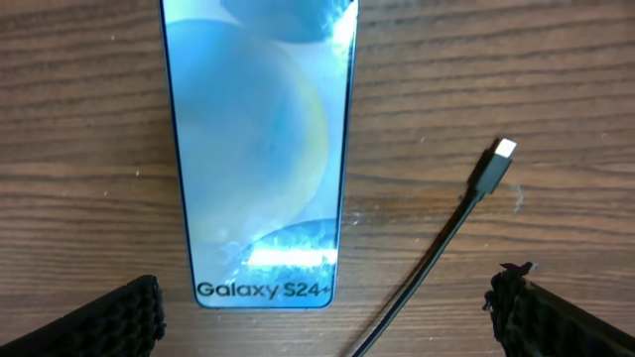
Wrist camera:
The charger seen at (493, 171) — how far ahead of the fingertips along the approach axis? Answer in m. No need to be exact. 0.07 meters
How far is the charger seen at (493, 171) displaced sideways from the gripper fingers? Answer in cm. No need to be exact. right: 9 centimeters
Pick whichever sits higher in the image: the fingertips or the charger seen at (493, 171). the charger seen at (493, 171)
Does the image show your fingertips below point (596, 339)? no
